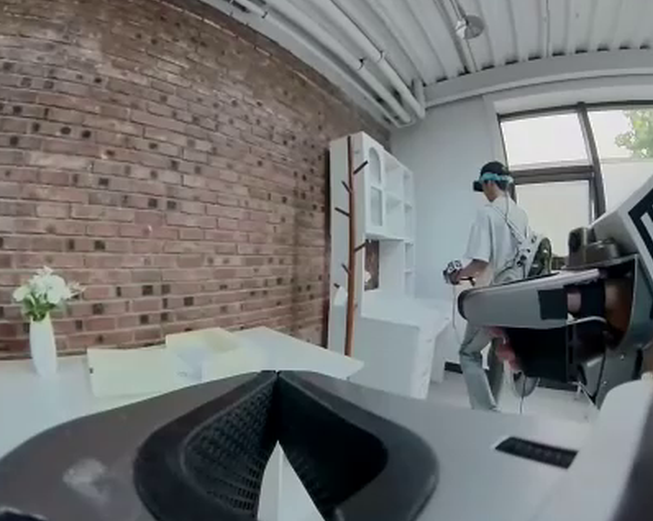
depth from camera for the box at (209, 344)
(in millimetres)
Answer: around 894 millimetres
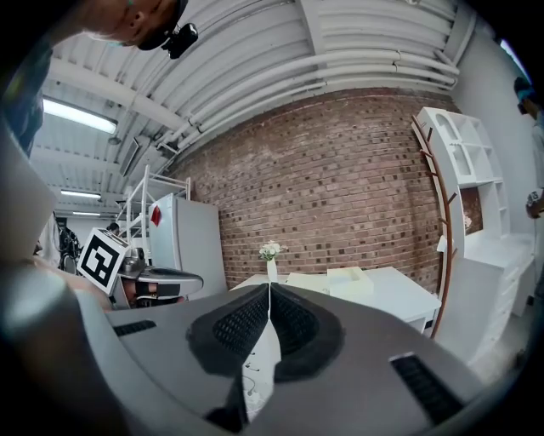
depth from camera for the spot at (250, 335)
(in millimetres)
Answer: around 70 millimetres
